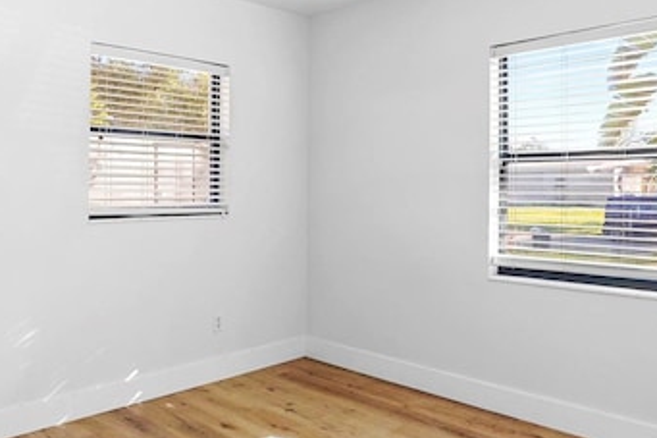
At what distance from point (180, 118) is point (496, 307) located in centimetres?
224

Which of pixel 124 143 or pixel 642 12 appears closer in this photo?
pixel 642 12

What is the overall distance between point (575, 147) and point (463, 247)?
856 millimetres

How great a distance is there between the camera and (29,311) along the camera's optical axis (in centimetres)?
326

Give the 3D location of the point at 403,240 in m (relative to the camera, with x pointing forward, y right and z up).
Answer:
(4.14, 0.48, -0.13)

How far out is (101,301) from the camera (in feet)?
11.7

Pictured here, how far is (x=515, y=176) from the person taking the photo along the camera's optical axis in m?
3.66

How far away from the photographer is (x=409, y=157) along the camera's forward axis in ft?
13.4

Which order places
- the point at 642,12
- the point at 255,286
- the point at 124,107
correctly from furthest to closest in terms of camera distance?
the point at 255,286 → the point at 124,107 → the point at 642,12

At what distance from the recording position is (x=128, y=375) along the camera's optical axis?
369cm

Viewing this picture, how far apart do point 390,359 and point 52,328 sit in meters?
2.11

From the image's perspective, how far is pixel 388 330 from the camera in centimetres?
424

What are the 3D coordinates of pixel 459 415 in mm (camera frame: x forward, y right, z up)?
(3605, 730, -1103)

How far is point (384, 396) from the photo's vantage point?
12.8 ft

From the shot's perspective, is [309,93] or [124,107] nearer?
[124,107]

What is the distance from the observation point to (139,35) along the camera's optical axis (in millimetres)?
3664

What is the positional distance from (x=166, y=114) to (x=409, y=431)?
2.33 meters

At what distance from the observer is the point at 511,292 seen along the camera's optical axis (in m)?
3.61

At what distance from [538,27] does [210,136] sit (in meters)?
2.10

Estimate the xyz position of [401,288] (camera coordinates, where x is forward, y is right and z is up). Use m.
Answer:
(4.15, 0.47, -0.45)

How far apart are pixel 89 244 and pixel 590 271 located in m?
2.73

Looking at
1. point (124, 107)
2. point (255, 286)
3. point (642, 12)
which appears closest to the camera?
point (642, 12)

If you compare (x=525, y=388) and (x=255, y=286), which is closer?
(x=525, y=388)
